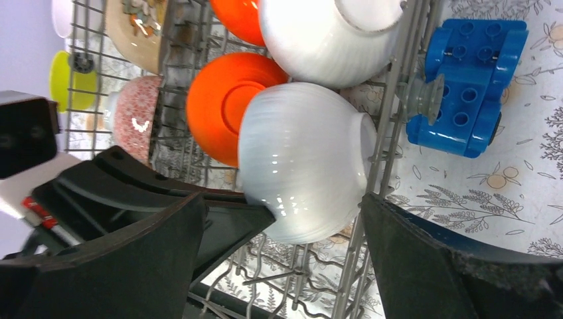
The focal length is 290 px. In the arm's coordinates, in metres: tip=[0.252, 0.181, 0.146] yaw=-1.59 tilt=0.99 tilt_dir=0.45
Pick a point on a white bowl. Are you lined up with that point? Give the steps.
White bowl: pixel (307, 137)
Where the gripper would land if lowered straight down: (315, 190)
Gap right in the image ≈ -0.006 m
Gap up in the image ≈ 0.033 m
Image right, in the arm's axes = (cos(yaw), sin(yaw)) = (cos(-1.59), sin(-1.59)) = (-0.019, -1.000)
Image up, in the arm's axes = (-sin(yaw), cos(yaw)) = (1.000, -0.019)
Move = gap right · image right + gap up · image up = -0.006 · (-0.019, -1.000) + 0.033 · (1.000, -0.019) = (0.033, 0.005) m
Target = tip + move = (0.252, 0.181) + (0.033, 0.005) = (0.285, 0.186) m
Length of the move = √(0.033² + 0.005²) = 0.033 m
Lined up (within 0.02 m)? 0.033 ≥ 0.02, so no
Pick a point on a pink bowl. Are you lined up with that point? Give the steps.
Pink bowl: pixel (137, 98)
Where the gripper would land if lowered straight down: (315, 190)
Gap right in the image ≈ -0.236 m
Gap up in the image ≈ 0.087 m
Image right, in the arm's axes = (cos(yaw), sin(yaw)) = (cos(-1.59), sin(-1.59)) = (-0.019, -1.000)
Image up, in the arm's axes = (-sin(yaw), cos(yaw)) = (1.000, -0.019)
Move = gap right · image right + gap up · image up = -0.236 · (-0.019, -1.000) + 0.087 · (1.000, -0.019) = (0.091, 0.234) m
Target = tip + move = (0.252, 0.181) + (0.091, 0.234) = (0.343, 0.415) m
Length of the move = √(0.091² + 0.234²) = 0.251 m
Lined up (within 0.02 m)? 0.251 ≥ 0.02, so no
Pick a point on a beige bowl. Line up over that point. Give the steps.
Beige bowl: pixel (137, 20)
Where the gripper would land if lowered straight down: (315, 190)
Gap right in the image ≈ -0.217 m
Gap up in the image ≈ 0.167 m
Image right, in the arm's axes = (cos(yaw), sin(yaw)) = (cos(-1.59), sin(-1.59)) = (-0.019, -1.000)
Image up, in the arm's axes = (-sin(yaw), cos(yaw)) = (1.000, -0.019)
Move = gap right · image right + gap up · image up = -0.217 · (-0.019, -1.000) + 0.167 · (1.000, -0.019) = (0.171, 0.214) m
Target = tip + move = (0.252, 0.181) + (0.171, 0.214) = (0.423, 0.395) m
Length of the move = √(0.171² + 0.214²) = 0.274 m
Lined up before the move (within 0.02 m)? 0.274 ≥ 0.02, so no
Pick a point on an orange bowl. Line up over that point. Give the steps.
Orange bowl: pixel (241, 72)
Where the gripper would land if lowered straight down: (315, 190)
Gap right in the image ≈ -0.082 m
Gap up in the image ≈ 0.091 m
Image right, in the arm's axes = (cos(yaw), sin(yaw)) = (cos(-1.59), sin(-1.59)) = (-0.019, -1.000)
Image up, in the arm's axes = (-sin(yaw), cos(yaw)) = (1.000, -0.019)
Move = gap right · image right + gap up · image up = -0.082 · (-0.019, -1.000) + 0.091 · (1.000, -0.019) = (0.093, 0.080) m
Target = tip + move = (0.252, 0.181) + (0.093, 0.080) = (0.345, 0.261) m
Length of the move = √(0.093² + 0.080²) = 0.123 m
Lined up before the move (within 0.02 m)? 0.123 ≥ 0.02, so no
